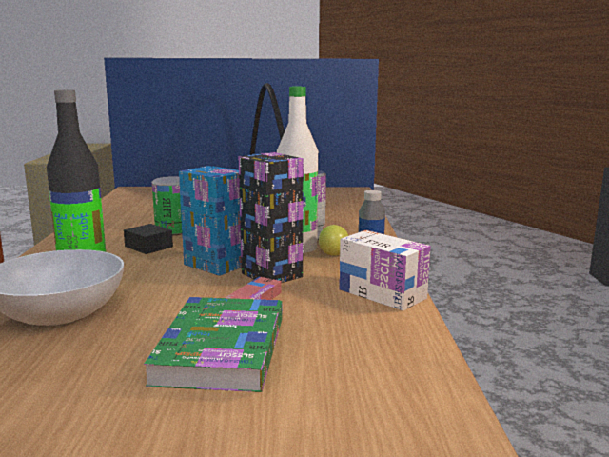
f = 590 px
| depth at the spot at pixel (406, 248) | 86cm |
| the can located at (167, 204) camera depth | 119cm |
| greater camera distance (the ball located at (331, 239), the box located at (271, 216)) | The ball |
